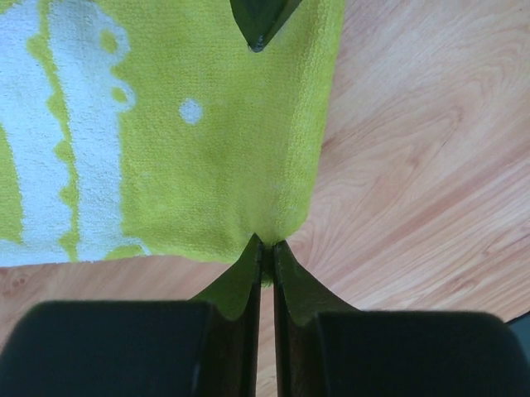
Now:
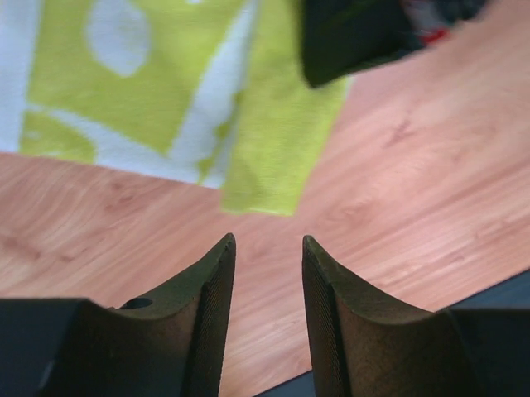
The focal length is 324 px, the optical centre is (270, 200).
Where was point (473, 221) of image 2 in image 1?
[473, 234]
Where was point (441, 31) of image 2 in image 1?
moved
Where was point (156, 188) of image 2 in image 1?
[44, 267]
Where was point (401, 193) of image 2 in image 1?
[348, 220]
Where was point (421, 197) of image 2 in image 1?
[379, 219]
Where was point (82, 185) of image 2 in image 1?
out of view
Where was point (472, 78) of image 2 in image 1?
[395, 43]
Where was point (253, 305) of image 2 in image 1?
hidden
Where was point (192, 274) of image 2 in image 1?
on the gripper
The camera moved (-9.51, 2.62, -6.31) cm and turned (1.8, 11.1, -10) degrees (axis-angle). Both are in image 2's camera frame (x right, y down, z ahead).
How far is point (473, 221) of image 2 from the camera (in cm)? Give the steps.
Match in image 1: (473, 234)
Lens distortion: small
Corrected for the turn = (473, 234) rotated by (-1.8, -11.1, 10) degrees = (386, 267)
Disparity in x = 386 - 473 = -87 px
Pixels from centre = 386 - 270 = 116 px
Depth = (focal length * move right - pixels from centre * move ahead) / disparity = (324 * (-9.51) - 116 * (-6.31)) / (-87) = (-3081.24 - (-731.96)) / (-87) = -2349.28 / (-87) = 27.0 cm
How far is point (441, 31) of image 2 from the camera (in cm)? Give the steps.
Match in image 1: it moved, so can't triangulate
Estimated depth ≈ 9.9 cm
